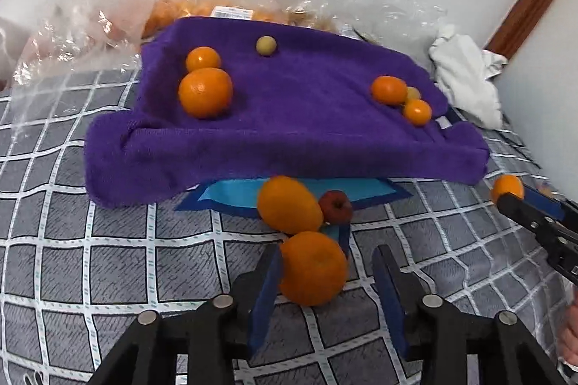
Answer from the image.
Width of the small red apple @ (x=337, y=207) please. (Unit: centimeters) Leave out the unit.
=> 2
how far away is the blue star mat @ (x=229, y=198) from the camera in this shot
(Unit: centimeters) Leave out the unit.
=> 16
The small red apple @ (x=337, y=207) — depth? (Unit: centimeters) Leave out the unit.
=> 16
